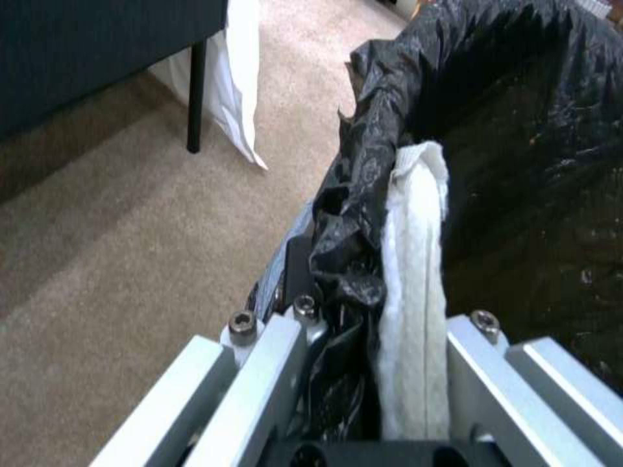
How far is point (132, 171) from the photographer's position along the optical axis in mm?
562

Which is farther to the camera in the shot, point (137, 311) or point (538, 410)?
point (137, 311)

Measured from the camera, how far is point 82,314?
1.350ft

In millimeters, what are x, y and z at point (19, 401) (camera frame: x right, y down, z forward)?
(-318, 138, 345)

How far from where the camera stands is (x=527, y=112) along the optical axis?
0.173 metres

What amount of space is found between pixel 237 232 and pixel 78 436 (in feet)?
1.000

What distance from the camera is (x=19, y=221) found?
44.8 centimetres

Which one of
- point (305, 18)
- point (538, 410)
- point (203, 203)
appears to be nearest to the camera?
point (538, 410)

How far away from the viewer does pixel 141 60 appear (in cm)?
41.2

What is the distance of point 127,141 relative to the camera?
0.595 meters

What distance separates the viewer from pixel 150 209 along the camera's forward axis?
53.1 cm

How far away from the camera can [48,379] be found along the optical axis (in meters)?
0.364

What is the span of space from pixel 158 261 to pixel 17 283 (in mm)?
165

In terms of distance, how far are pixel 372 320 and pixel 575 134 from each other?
157 mm

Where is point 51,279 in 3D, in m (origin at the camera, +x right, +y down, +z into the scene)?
(-0.347, 0.046, 0.422)

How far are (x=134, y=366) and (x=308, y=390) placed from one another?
0.393 meters

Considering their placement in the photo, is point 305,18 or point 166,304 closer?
point 166,304

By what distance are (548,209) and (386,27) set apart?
1.523m

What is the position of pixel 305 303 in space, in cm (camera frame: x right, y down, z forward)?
(-0.2, 1.6, 9.8)

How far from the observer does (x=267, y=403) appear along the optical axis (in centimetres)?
6.9

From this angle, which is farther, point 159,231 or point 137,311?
point 159,231

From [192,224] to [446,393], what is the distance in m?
0.522

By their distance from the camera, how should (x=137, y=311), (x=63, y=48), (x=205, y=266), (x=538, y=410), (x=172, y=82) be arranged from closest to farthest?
(x=538, y=410)
(x=63, y=48)
(x=137, y=311)
(x=205, y=266)
(x=172, y=82)
